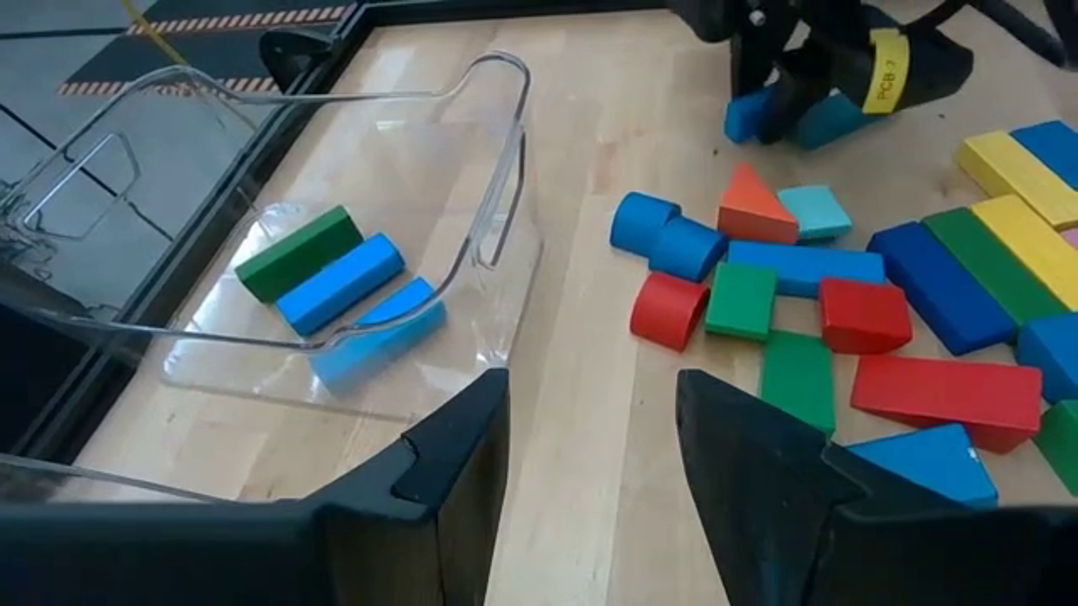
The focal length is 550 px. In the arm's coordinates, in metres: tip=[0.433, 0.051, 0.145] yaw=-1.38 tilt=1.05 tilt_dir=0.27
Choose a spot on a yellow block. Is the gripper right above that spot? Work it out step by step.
Yellow block: pixel (1004, 169)
Where the gripper would land: (623, 579)
Error right in the picture ≈ 0.222 m
Error up in the picture ≈ 0.184 m
Picture right, in the arm's axes = (cos(yaw), sin(yaw)) = (cos(-1.38), sin(-1.38)) = (0.190, -0.982)
Picture up, in the arm's axes = (-sin(yaw), cos(yaw)) = (0.982, 0.190)
Move = error right × picture right + error up × picture up = 0.222 × (0.190, -0.982) + 0.184 × (0.982, 0.190) = (0.223, -0.183) m
New position = tip + move = (0.433, 0.051) + (0.223, -0.183) = (0.656, -0.132) m
Distance to move = √(0.223² + (-0.183)²) = 0.288 m
Lined up (within 0.02 m)? 0.288 ≥ 0.02, so no
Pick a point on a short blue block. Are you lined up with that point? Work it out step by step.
Short blue block: pixel (349, 278)
Where the gripper would land: (623, 579)
Error right in the picture ≈ -0.141 m
Error up in the picture ≈ 0.161 m
Picture right, in the arm's axes = (cos(yaw), sin(yaw)) = (cos(-1.38), sin(-1.38)) = (0.190, -0.982)
Picture up, in the arm's axes = (-sin(yaw), cos(yaw)) = (0.982, 0.190)
Move = error right × picture right + error up × picture up = -0.141 × (0.190, -0.982) + 0.161 × (0.982, 0.190) = (0.131, 0.169) m
New position = tip + move = (0.433, 0.051) + (0.131, 0.169) = (0.564, 0.220) m
Distance to move = √(0.131² + 0.169²) = 0.214 m
Lined up (within 0.02 m)? 0.214 ≥ 0.02, so no
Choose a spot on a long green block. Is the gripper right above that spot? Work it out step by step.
Long green block: pixel (315, 244)
Where the gripper would land: (623, 579)
Error right in the picture ≈ -0.167 m
Error up in the picture ≈ 0.188 m
Picture right, in the arm's axes = (cos(yaw), sin(yaw)) = (cos(-1.38), sin(-1.38)) = (0.190, -0.982)
Picture up, in the arm's axes = (-sin(yaw), cos(yaw)) = (0.982, 0.190)
Move = error right × picture right + error up × picture up = -0.167 × (0.190, -0.982) + 0.188 × (0.982, 0.190) = (0.153, 0.200) m
New position = tip + move = (0.433, 0.051) + (0.153, 0.200) = (0.586, 0.251) m
Distance to move = √(0.153² + 0.200²) = 0.252 m
Lined up (within 0.02 m)? 0.252 ≥ 0.02, so no
